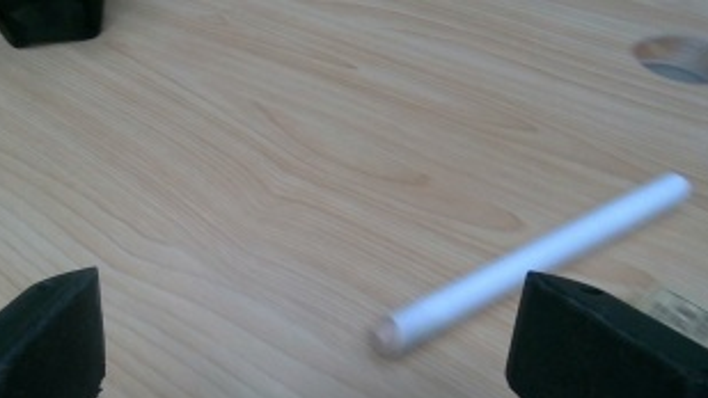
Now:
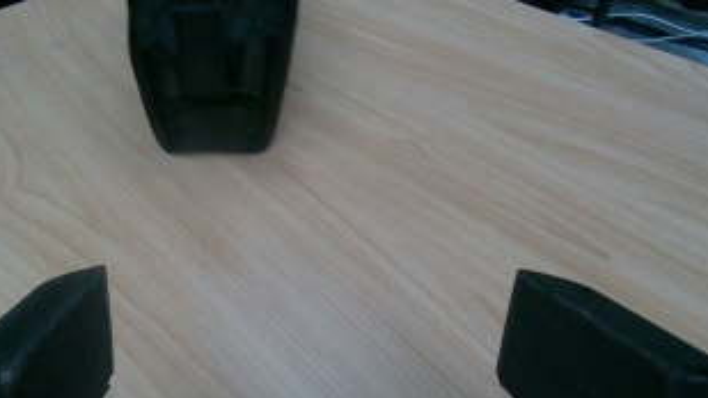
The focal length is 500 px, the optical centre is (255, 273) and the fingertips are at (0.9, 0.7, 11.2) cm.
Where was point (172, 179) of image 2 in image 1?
[22, 66]
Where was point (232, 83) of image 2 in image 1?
out of view
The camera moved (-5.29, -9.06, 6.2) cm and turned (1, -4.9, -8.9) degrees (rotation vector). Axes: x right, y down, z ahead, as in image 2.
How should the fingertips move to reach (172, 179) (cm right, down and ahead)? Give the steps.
In image 1: (22, 66)
Lens distortion: small
Corrected for the turn = (22, 66) rotated by (-1, 4.9, 8.9) degrees = (106, 54)
Disparity in y = 54 − 179 = -125 px
Pixels from centre = 54 − 273 = -219 px
Depth = (focal length × move down − pixels from centre × move ahead) / disparity = (500 × (-9.06) − (-219) × 6.2) / (-125) = (-4530 − (-1357.8)) / (-125) = -3172.2 / (-125) = 25.4 cm
Right of the camera = (x − centre x) × depth / focal length = (172 − 255) × 25.4 / 500 = -4.2 cm
Down from the camera = (y − centre y) × depth / focal length = (179 − 273) × 25.4 / 500 = -4.8 cm
From the fingertips = (right, down, depth) − fingertips = (-4.2, -4.8, 25.4) − (0.9, 0.7, 11.2) = (-5.1, -5.5, 14.2) cm
Between the fingers? no
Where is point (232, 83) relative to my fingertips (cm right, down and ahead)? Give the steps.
In image 1: out of view, so can't triangulate
Depth by eye ≈ 22.2 cm
Right of the camera = (x − centre x) × depth / focal length = (232 − 255) × 22.2 / 500 = -1.0 cm
Down from the camera = (y − centre y) × depth / focal length = (83 − 273) × 22.2 / 500 = -8.4 cm
From the fingertips = (right, down, depth) − fingertips = (-1.0, -8.4, 22.2) − (0.9, 0.7, 11.2) = (-1.9, -9.1, 11.0) cm
Between the fingers? no
